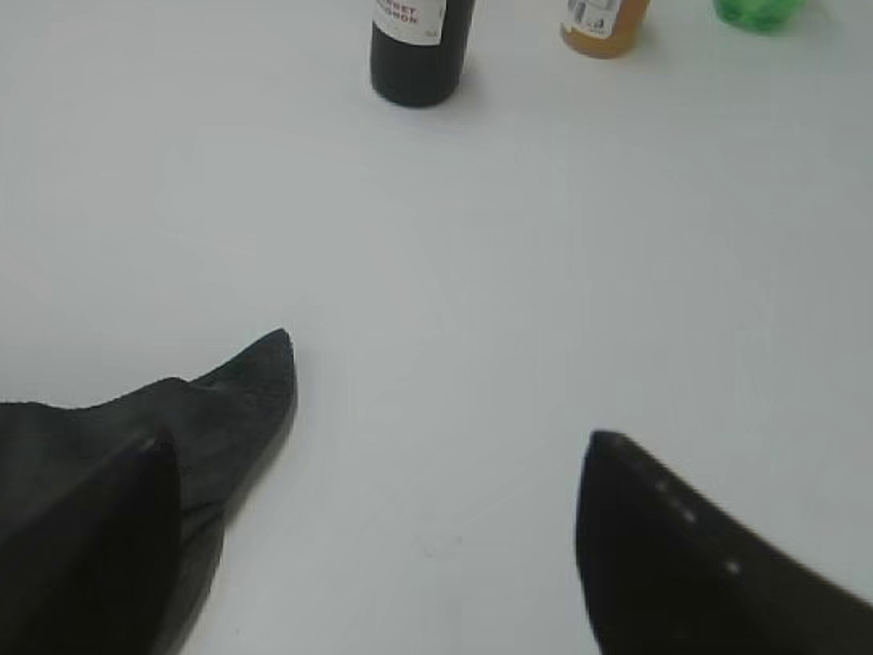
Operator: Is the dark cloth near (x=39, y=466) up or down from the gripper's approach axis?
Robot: down
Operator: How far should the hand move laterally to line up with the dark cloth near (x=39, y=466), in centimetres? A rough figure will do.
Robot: left: 12 centimetres
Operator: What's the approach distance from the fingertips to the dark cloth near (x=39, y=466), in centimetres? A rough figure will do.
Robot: 15 centimetres
